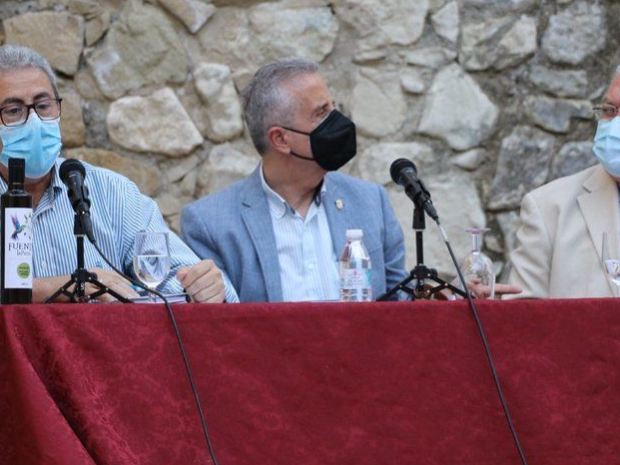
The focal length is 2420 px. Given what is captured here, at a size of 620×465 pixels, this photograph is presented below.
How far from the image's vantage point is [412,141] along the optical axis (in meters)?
9.08

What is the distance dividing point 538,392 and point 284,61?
10.1 ft

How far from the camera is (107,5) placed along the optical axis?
28.5ft

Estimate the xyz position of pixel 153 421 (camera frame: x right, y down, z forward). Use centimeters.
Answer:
(-29, 35, 454)

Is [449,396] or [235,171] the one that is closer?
[449,396]

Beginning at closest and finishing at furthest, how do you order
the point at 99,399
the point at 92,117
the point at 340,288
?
the point at 99,399, the point at 340,288, the point at 92,117

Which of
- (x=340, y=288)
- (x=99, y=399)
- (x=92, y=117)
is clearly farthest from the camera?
(x=92, y=117)

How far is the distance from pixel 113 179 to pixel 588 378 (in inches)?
96.0

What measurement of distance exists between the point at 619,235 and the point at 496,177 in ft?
9.16

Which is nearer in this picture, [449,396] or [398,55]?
[449,396]

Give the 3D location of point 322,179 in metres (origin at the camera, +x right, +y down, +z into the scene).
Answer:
(0.04, -0.17, 7.70)

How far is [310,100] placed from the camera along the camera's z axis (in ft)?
25.1

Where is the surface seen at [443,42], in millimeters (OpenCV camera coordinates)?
(504, -717, 9127)

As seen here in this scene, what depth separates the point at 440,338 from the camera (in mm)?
4933

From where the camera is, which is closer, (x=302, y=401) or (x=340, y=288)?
(x=302, y=401)

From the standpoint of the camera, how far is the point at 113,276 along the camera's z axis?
19.4 feet

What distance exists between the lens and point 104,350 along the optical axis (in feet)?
14.9

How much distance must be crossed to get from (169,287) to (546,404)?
1.75 m

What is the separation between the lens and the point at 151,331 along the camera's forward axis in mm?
4628

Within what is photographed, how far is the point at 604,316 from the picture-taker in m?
5.05

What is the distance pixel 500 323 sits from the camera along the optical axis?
4.96 m

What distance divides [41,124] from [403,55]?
9.13 ft

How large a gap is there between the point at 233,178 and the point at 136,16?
2.24ft
